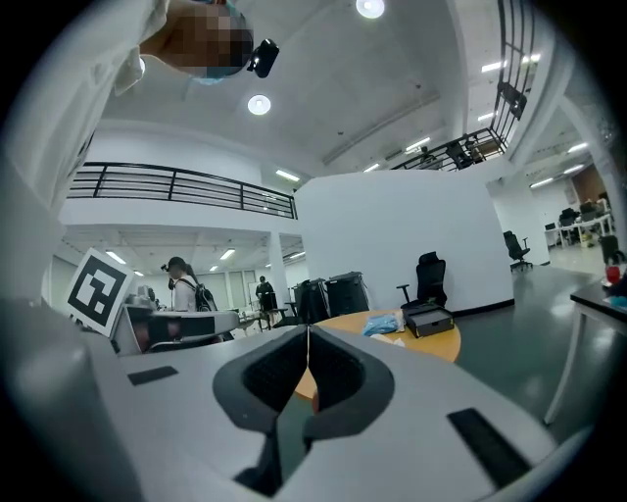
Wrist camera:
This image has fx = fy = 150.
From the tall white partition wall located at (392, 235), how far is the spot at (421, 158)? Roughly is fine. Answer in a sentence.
The vector from the tall white partition wall located at (392, 235) to the spot at (421, 158) has a length of 312 centimetres.

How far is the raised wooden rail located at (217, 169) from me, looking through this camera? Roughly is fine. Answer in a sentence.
No raised wooden rail in view, so I can't say.

